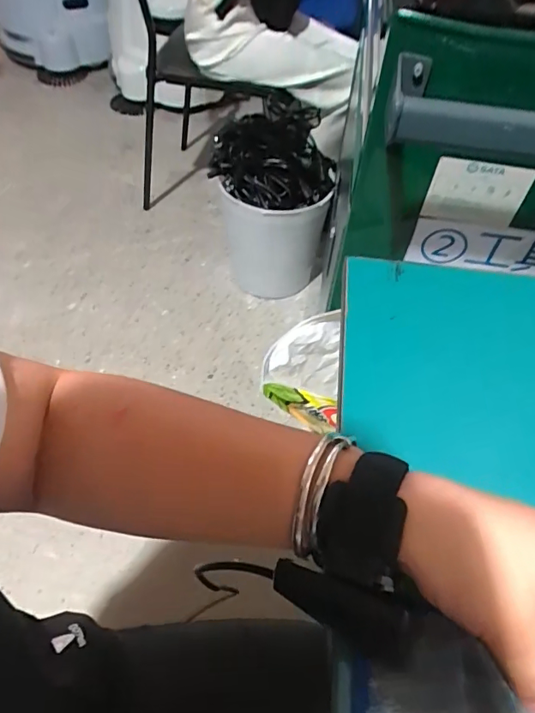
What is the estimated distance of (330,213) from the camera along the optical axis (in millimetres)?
1195

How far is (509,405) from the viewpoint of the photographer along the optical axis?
54.0cm

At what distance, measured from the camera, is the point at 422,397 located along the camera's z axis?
0.549m

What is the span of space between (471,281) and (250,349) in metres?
0.902

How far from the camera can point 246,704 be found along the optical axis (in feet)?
1.197

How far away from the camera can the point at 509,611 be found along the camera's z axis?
0.202 m

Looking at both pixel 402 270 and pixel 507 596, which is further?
pixel 402 270

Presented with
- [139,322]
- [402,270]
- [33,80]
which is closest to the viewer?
[402,270]

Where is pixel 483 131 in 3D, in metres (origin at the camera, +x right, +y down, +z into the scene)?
(0.187, -0.195, 0.425)

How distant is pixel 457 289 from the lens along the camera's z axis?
440 millimetres

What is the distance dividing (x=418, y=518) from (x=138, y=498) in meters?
0.155

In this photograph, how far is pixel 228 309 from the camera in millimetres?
1338

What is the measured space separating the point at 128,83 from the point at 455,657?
2.086 meters

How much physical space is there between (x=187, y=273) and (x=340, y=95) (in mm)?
606

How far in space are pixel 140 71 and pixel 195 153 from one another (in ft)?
1.281

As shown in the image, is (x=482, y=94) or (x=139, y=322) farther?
(x=139, y=322)

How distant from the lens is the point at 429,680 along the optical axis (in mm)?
232

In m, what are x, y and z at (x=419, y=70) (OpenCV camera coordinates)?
(0.143, -0.269, 0.463)

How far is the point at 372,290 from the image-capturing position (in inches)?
17.44

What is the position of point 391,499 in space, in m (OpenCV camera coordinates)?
(0.054, 0.063, 0.216)

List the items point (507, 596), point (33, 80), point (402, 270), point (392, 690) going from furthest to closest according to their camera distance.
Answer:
point (33, 80), point (402, 270), point (392, 690), point (507, 596)

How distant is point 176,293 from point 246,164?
41.5 cm

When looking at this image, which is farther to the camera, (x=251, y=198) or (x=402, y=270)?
(x=251, y=198)
